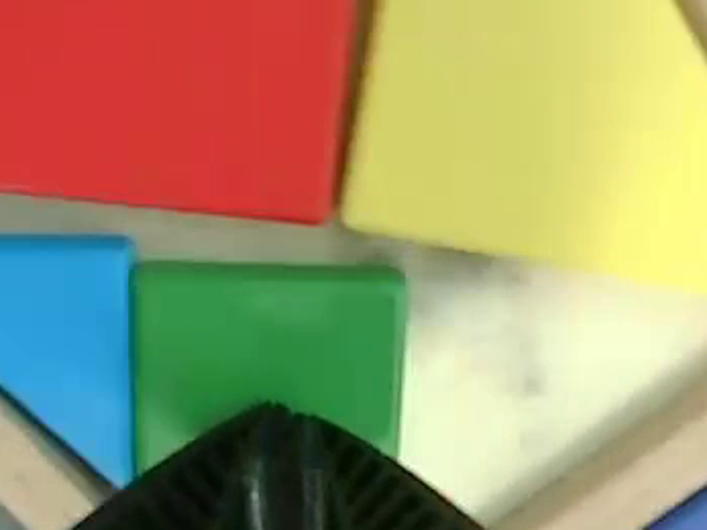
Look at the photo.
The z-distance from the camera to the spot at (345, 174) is 11 centimeters.
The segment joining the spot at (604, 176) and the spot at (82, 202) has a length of 7 centimeters.
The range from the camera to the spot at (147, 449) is 12 centimeters.
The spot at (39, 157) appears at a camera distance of 11 centimeters.
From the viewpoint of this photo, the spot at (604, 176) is 11 centimeters away.
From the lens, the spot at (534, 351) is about 13 centimeters away.
